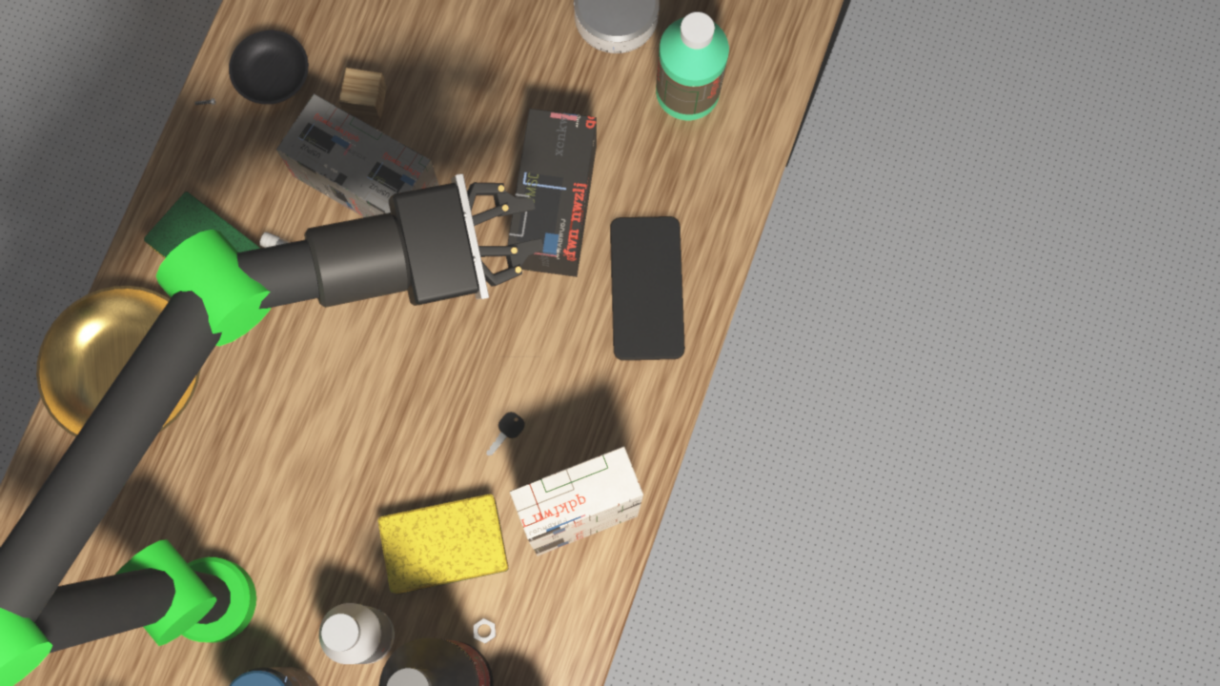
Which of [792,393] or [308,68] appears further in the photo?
[792,393]

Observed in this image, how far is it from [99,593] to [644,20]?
0.743 m

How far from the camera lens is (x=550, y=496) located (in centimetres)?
113.1

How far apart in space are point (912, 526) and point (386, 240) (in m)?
1.215

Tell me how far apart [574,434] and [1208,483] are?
1.159 meters

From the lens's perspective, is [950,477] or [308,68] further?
[950,477]

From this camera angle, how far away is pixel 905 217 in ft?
6.960

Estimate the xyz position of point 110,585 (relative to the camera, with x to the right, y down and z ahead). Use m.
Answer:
(-0.366, 0.178, 1.022)

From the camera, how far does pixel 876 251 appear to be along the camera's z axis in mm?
2109

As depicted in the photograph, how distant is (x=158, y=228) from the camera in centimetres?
133.0

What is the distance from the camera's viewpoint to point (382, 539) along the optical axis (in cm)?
126.6

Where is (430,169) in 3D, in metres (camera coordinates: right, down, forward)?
(-0.170, -0.164, 1.317)

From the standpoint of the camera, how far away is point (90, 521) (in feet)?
3.030

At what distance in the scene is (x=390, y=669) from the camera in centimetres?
107.4

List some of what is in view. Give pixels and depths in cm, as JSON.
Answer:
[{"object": "phone", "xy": [646, 289], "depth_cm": 134.7}]

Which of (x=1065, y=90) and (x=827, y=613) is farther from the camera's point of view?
(x=1065, y=90)

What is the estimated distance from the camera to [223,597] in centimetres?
122.8

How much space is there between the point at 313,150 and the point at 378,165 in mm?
64
